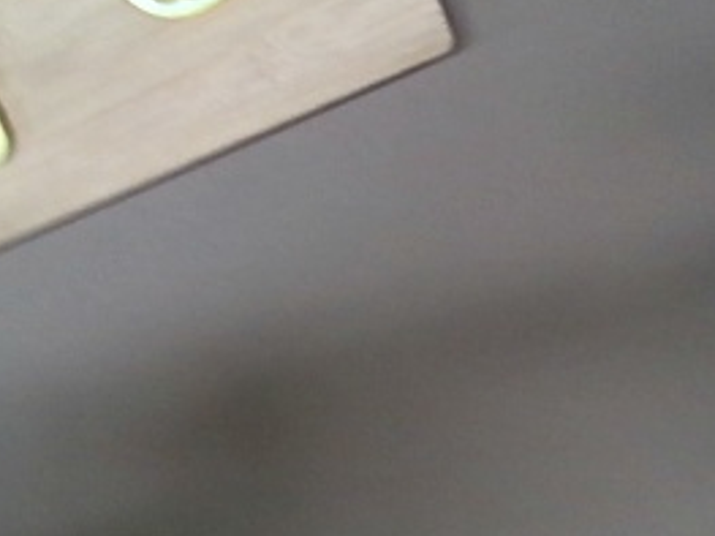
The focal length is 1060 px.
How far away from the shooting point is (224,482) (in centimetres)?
48.2

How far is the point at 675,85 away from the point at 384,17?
117 millimetres

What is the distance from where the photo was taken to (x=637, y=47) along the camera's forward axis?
1.363 feet

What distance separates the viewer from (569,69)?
0.421m

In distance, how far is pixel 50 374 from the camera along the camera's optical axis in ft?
1.578

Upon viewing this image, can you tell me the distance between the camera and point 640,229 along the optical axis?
1.417ft

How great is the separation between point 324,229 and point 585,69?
0.124 m

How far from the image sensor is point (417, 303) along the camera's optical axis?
1.481ft

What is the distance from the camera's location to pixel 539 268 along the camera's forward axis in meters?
0.441

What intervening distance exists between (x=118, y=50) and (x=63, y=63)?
0.080ft

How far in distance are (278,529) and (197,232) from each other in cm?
14.3

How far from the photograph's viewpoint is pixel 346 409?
46.7cm

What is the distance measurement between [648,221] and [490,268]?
0.066 metres

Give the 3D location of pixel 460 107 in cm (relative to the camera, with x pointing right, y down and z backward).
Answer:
(4.1, -6.5, -43.0)

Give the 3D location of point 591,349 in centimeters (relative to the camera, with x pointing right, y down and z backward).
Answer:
(9.8, 3.4, -44.6)

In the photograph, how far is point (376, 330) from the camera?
456mm

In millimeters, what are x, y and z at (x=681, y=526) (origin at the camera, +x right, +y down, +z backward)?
(140, 112, -460)

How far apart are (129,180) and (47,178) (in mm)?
36
